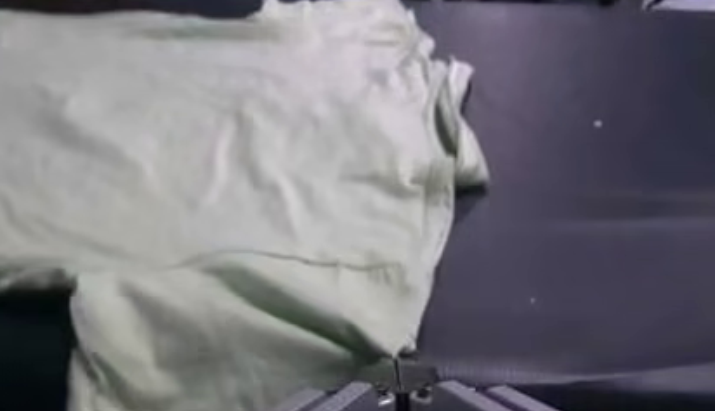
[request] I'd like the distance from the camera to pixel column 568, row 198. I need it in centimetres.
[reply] The camera is 37.9 centimetres from pixel column 568, row 198.
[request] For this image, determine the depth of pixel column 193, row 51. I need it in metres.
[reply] Maybe 0.577 metres.
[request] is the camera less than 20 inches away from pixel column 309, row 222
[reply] yes
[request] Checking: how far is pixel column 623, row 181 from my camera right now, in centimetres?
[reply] Roughly 39.6 centimetres.
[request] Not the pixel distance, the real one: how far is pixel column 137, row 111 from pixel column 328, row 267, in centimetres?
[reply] Straight line: 24.6 centimetres.
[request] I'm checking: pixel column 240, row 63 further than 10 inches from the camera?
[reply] yes
